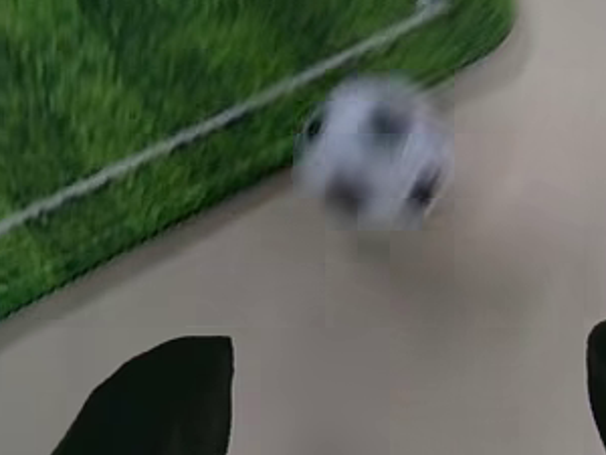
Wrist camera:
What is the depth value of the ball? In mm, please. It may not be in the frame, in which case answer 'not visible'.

~125 millimeters

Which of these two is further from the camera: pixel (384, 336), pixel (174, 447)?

Pixel (384, 336)

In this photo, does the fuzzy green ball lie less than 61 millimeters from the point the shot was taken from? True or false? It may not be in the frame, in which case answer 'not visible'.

not visible

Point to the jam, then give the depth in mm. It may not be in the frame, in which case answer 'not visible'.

not visible

